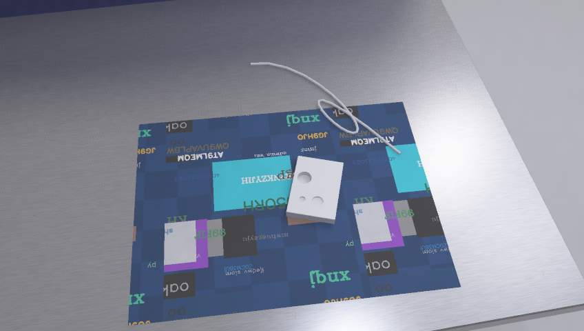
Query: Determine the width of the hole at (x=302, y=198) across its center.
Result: 9 millimeters
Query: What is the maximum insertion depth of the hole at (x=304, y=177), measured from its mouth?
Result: 9 millimeters
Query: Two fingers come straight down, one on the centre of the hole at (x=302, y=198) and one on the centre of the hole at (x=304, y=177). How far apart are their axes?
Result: 36 millimeters
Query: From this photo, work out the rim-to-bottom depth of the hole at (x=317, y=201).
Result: 3 millimeters
